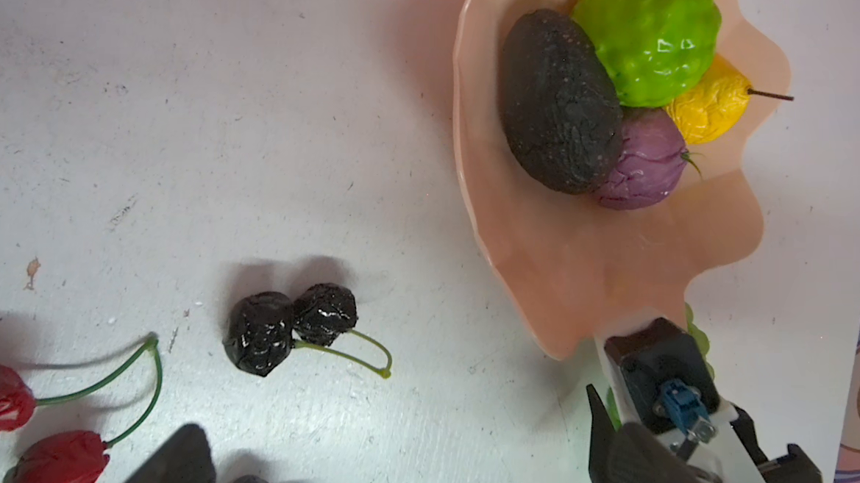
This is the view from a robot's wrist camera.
Question: Euclidean distance to the gripper's fingertips: which is smaller, that of the fruit bowl at pixel x=594, y=269 or that of the dark avocado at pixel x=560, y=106? Name the object.
(A) the dark avocado
(B) the fruit bowl
Answer: A

Question: If the gripper wants to steer clear of the yellow lemon-like fruit at pixel x=707, y=110, which way should it move laterally?
(A) left
(B) right
Answer: A

Question: Will a move to the left bring the gripper farther from the bumpy green ball?
(A) No
(B) Yes
Answer: B

Question: which way does the bumpy green ball move in the image to get to the dark avocado, up or down?
(A) up
(B) down
Answer: B

Question: Vertically in the frame, which direction is the bumpy green ball from the yellow lemon-like fruit at pixel x=707, y=110: down or up?
(A) down
(B) up
Answer: B

